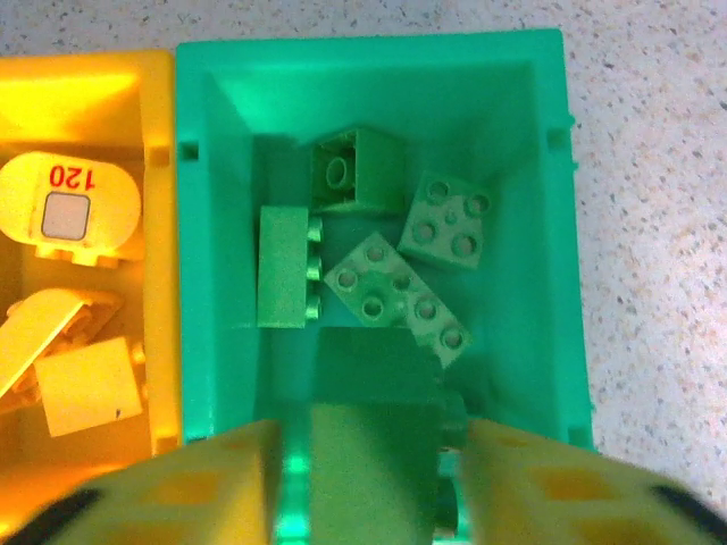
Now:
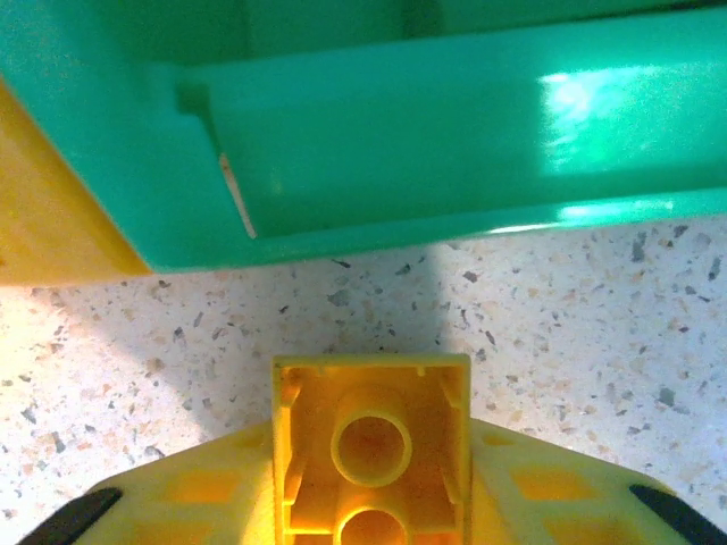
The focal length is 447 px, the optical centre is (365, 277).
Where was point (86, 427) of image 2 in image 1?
out of view
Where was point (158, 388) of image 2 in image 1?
out of view
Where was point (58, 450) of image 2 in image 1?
out of view
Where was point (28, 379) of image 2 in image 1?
out of view
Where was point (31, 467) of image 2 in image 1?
out of view
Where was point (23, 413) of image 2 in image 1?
out of view
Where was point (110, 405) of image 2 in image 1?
out of view
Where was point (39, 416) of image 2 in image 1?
out of view
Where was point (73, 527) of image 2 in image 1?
on the gripper
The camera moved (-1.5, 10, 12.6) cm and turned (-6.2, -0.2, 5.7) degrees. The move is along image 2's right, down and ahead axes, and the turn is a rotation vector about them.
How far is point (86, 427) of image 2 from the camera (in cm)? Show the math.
In image 1: out of view, so can't triangulate
Depth ≈ 9.7 cm
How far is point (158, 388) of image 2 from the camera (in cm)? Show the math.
In image 1: out of view, so can't triangulate
Depth ≈ 9.6 cm
